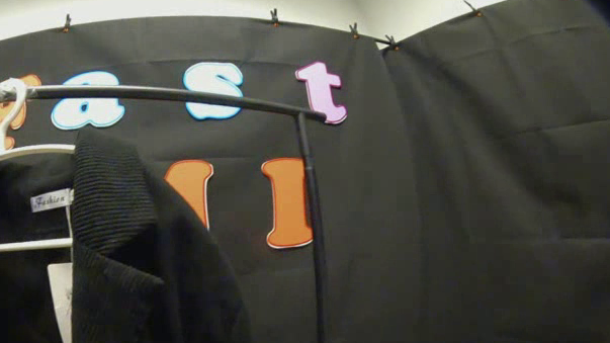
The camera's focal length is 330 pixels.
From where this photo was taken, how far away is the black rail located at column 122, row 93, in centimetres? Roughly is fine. Depth: 31cm.
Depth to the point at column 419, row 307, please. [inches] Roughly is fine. I'd say 49in.
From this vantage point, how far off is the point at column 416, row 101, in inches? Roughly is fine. Approximately 57in.
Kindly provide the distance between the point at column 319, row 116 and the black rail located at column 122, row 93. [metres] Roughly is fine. The distance is about 0.32m.
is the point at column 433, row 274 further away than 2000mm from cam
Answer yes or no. No.
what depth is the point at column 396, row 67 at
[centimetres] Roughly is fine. Roughly 153cm.
